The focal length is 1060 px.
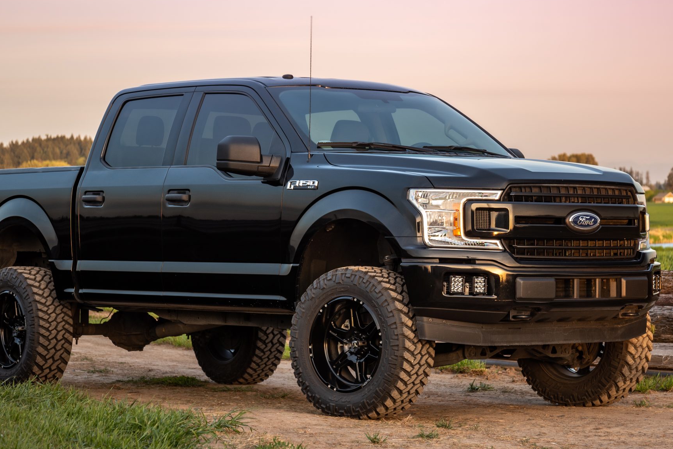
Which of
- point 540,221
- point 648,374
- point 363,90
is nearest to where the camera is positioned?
point 540,221

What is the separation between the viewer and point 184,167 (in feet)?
26.2

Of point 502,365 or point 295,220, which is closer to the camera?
point 295,220

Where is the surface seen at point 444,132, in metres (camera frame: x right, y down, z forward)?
(0.82, -0.69, 8.01)

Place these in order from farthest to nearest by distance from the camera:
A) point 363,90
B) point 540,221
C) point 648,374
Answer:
1. point 648,374
2. point 363,90
3. point 540,221

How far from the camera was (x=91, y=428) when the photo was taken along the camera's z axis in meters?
5.74

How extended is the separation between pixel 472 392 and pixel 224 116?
3266 millimetres

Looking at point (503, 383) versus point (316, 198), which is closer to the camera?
point (316, 198)

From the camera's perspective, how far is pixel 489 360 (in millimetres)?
11695

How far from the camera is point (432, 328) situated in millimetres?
6547

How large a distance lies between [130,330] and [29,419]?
3100mm

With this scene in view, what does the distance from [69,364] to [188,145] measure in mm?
4174

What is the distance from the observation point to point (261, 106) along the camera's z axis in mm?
7776

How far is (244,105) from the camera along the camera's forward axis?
793cm

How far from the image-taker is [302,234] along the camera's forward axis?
7155 millimetres

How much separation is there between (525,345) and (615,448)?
1311 mm

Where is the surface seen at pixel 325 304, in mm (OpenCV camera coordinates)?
(-73, 524, 6963)

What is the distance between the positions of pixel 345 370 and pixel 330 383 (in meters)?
0.13

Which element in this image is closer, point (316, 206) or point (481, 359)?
point (316, 206)

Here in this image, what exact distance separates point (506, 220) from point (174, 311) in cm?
304

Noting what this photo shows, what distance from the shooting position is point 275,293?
24.3 ft

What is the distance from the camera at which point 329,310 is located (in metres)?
7.04

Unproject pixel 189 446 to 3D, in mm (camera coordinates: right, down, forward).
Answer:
(-756, 1142, 5552)
